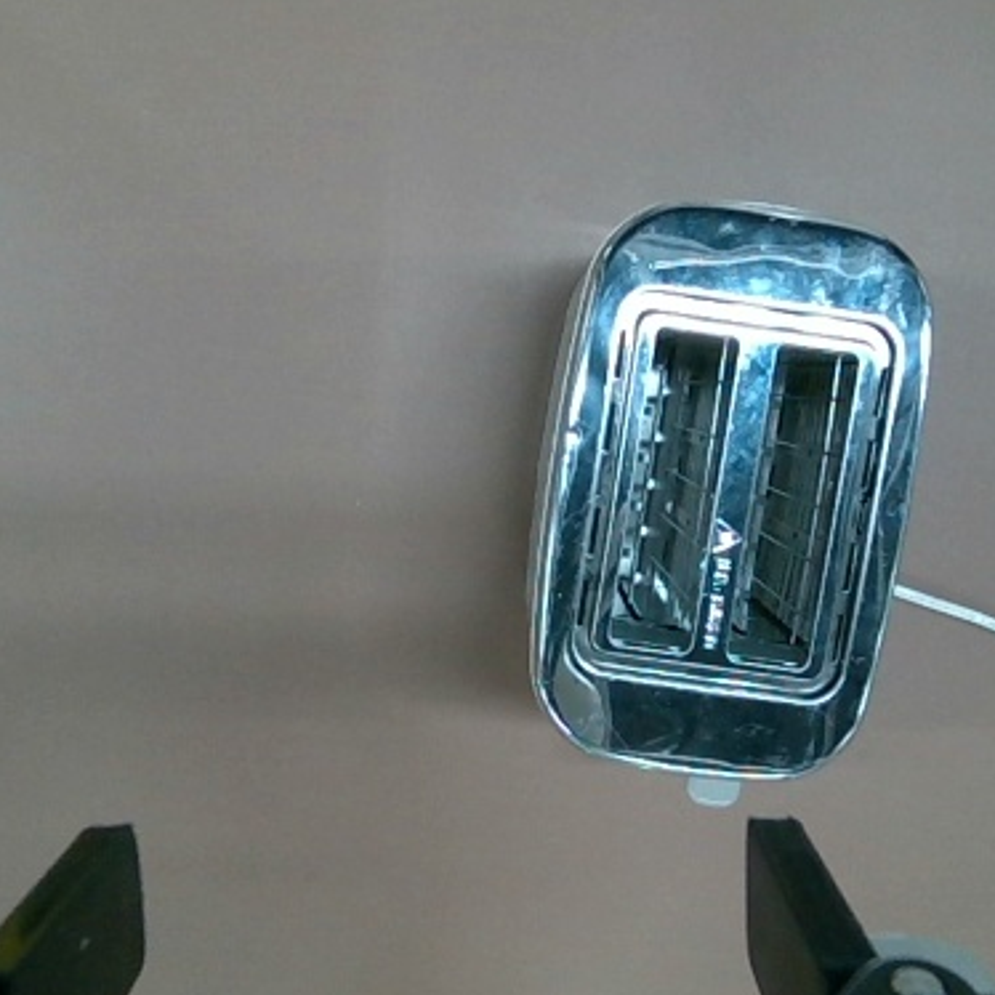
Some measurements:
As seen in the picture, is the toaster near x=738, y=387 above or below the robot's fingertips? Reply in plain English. In the picture, the toaster near x=738, y=387 is above the robot's fingertips.
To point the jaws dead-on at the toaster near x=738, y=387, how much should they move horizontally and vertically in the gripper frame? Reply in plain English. In the tool frame, pointing the fingers straight at the toaster near x=738, y=387 calls for a shift of 0.109m to the right and 0.061m up.
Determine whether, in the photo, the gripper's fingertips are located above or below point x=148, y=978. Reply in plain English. In the photo, the gripper's fingertips are above point x=148, y=978.
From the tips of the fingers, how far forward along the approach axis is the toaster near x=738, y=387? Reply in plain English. The forward offset of the toaster from the gripper's fingertips along the approach axis is 0.281m.
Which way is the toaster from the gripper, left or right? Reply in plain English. With the gripper as reference, the toaster sits to the right.
